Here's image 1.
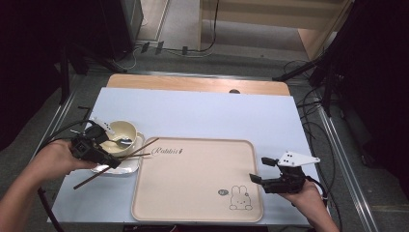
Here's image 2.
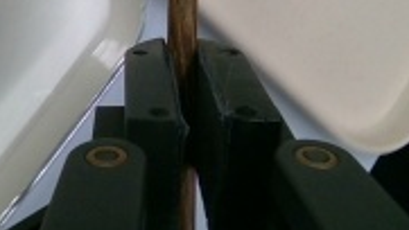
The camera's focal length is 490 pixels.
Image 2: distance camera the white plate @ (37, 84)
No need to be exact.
165 millimeters or so.
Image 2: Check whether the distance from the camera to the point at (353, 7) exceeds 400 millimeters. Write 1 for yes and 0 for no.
0
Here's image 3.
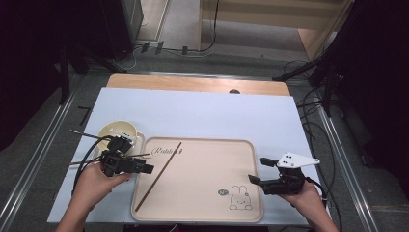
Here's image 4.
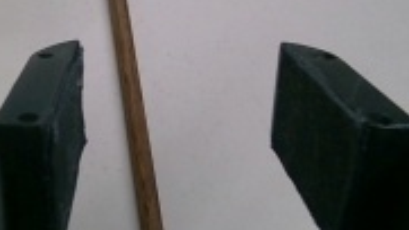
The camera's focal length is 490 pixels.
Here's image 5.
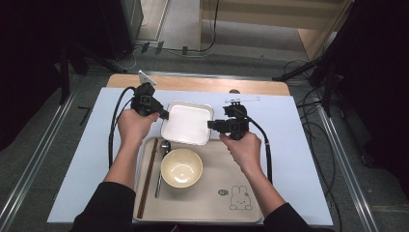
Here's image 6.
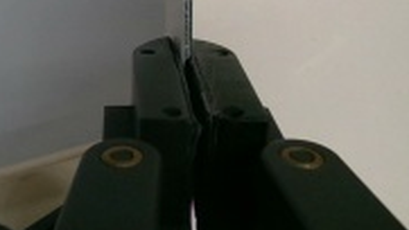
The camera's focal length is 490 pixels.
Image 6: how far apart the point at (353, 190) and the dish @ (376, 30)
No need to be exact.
120 millimeters
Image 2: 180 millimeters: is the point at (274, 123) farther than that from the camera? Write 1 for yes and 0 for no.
0
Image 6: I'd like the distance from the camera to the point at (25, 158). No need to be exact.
It's roughly 182 millimeters from the lens.
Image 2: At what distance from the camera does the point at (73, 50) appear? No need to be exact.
The point at (73, 50) sits about 170 millimeters away.
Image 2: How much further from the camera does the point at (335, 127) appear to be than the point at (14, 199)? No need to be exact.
By about 52 millimeters.
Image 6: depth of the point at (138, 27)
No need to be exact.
208 millimeters from the camera.
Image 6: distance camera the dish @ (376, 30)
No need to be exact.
The camera is 179 millimeters from the dish @ (376, 30).
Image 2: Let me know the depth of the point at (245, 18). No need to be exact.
It's roughly 199 millimeters from the lens.
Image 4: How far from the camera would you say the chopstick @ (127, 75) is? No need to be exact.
Close to 169 millimeters.
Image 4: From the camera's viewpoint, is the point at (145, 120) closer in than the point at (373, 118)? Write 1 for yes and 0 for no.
0
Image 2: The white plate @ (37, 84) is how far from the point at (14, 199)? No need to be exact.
I'd say 41 millimeters.
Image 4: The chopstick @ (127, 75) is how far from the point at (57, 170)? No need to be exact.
It comes to 93 millimeters.
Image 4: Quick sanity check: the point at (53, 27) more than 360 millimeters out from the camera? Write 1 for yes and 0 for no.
0
